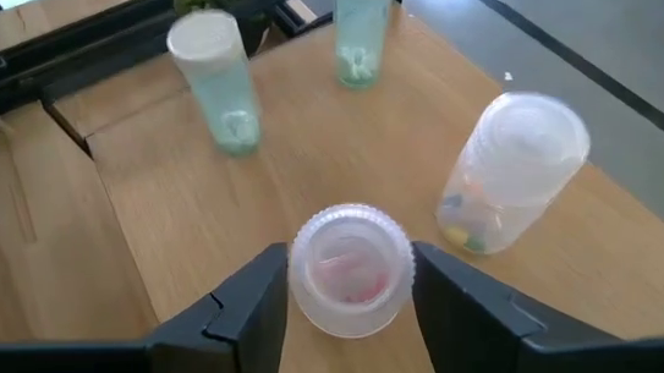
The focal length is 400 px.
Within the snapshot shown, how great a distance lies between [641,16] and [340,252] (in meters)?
2.192

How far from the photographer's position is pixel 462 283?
0.079m

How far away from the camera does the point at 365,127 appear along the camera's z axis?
0.198 m

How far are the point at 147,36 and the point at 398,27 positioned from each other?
327 mm

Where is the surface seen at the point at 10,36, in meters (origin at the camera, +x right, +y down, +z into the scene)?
(-0.385, -0.180, 0.456)

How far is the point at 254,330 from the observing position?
0.067 m

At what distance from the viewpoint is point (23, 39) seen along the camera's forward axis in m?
0.452

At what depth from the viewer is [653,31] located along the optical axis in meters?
1.656

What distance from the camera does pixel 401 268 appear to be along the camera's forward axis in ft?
0.322

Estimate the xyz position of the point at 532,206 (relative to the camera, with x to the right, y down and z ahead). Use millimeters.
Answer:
(61, 6, 122)

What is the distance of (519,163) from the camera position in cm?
11.6

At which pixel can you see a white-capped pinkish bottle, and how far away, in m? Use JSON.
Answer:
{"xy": [349, 269], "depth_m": 0.098}

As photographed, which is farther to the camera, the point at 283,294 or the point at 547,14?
the point at 547,14

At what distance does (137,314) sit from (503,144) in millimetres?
287

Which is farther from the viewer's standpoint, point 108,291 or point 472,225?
point 108,291

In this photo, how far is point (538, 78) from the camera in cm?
156.1

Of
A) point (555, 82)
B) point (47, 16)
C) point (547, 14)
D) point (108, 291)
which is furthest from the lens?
point (547, 14)

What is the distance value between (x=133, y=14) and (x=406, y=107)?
1.305 feet
